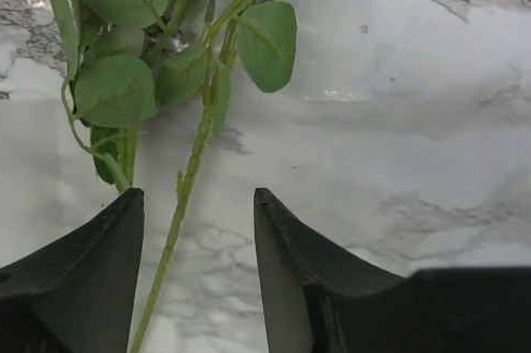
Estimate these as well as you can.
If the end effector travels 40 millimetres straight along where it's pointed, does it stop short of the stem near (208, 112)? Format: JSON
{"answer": true}

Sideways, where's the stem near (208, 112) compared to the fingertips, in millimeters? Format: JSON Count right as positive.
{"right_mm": 3}

